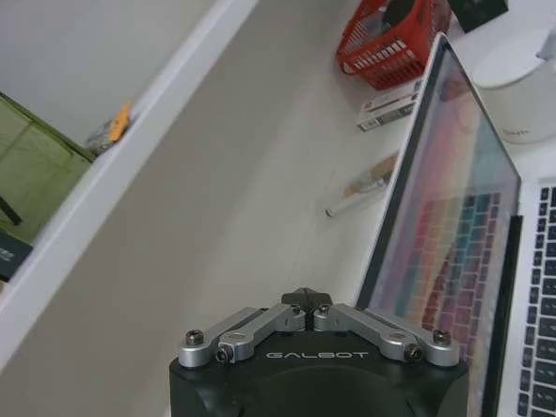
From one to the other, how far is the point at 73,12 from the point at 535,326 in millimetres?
591

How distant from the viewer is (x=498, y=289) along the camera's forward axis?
32.6 cm

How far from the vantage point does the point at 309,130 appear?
67.7 centimetres

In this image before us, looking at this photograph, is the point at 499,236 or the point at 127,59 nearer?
the point at 499,236

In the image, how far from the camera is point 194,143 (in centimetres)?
52.9

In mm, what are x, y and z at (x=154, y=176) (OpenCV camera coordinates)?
(-161, -42, 486)

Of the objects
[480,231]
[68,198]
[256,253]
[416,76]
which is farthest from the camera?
[416,76]

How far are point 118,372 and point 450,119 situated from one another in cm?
44.3

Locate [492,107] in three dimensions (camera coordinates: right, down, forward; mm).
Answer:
(247, -116, 419)

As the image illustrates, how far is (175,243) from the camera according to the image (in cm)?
49.6

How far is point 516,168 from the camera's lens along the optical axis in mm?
424

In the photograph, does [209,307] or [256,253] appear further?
[256,253]

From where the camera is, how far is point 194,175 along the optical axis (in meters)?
0.524

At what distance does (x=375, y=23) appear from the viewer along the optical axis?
2.611 ft

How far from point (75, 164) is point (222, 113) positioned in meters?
0.283

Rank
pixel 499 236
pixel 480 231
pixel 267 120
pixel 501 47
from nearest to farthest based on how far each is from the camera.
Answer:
pixel 480 231
pixel 499 236
pixel 501 47
pixel 267 120

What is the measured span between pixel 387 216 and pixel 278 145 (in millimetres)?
421

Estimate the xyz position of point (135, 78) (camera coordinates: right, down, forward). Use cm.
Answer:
(-18.5, -16.9, 48.5)

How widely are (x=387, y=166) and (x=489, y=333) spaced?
0.314 metres

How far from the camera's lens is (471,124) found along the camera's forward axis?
320 mm

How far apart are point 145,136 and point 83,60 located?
282 millimetres

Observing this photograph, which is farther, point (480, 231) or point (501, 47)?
point (501, 47)

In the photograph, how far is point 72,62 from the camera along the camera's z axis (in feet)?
1.444
